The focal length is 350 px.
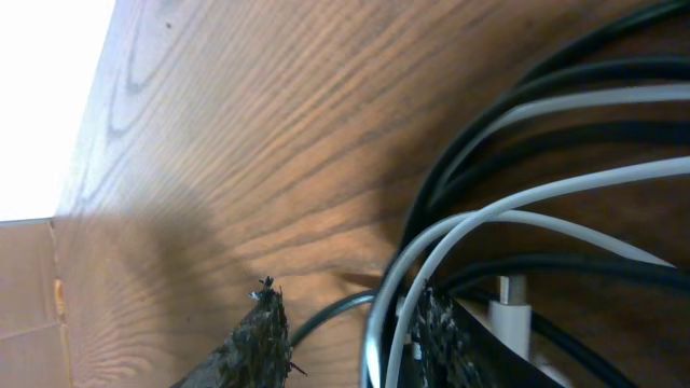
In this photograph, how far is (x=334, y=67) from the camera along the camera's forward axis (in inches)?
5.61

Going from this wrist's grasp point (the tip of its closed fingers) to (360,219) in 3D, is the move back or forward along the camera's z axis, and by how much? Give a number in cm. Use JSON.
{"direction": "forward", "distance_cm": 4.2}

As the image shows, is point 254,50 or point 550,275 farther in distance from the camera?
point 254,50

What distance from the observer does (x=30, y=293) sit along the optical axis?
0.675 m

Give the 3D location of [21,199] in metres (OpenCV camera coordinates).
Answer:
(-0.600, 0.014, 0.648)

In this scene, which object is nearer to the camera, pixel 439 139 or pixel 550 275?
pixel 550 275

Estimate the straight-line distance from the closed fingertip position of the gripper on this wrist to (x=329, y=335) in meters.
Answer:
0.064

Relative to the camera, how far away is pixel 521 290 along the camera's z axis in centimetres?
9.4

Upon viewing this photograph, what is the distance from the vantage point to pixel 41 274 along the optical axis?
2.285 ft

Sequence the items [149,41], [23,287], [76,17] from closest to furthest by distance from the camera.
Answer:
1. [149,41]
2. [76,17]
3. [23,287]

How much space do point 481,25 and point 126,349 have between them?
45.3 cm

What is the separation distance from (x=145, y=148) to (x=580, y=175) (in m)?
0.323

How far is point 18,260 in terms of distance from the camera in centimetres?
68.2

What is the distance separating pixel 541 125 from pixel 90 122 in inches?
20.71

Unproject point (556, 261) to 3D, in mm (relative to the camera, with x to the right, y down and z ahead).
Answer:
(53, 17, 86)

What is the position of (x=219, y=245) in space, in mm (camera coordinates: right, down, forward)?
(-77, 33, 219)

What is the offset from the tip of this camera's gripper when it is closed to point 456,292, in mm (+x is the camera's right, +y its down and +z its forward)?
(35, -4, 11)

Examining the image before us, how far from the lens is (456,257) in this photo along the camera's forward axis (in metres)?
0.110

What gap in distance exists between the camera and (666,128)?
0.244ft

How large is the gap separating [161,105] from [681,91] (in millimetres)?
299

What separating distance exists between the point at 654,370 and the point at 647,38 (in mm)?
74

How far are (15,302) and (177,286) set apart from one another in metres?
0.638

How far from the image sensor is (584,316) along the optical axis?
0.087 meters

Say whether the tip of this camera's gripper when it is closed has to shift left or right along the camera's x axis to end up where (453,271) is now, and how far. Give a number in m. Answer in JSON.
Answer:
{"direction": "right", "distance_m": 0.035}

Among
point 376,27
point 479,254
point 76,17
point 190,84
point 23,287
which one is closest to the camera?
point 479,254

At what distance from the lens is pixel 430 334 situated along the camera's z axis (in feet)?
0.245

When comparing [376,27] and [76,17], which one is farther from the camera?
[76,17]
